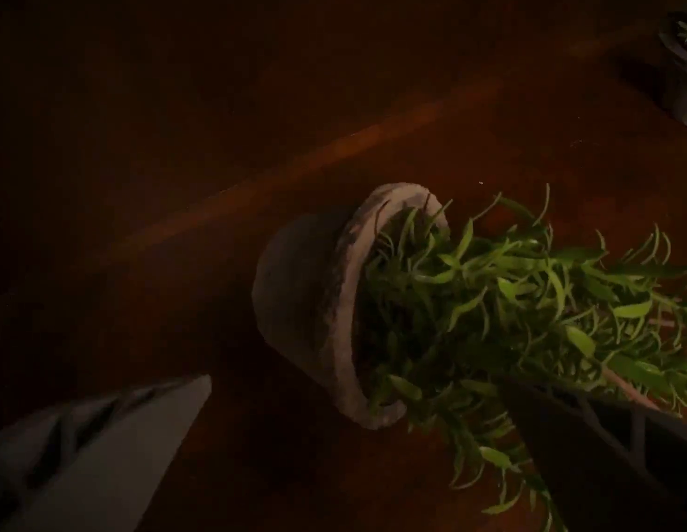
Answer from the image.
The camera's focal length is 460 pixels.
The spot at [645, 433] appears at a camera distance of 7 cm.
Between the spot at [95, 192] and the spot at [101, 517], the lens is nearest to the spot at [101, 517].
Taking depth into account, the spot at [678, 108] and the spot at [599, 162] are 8 cm apart.
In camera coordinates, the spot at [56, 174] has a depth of 23 cm.
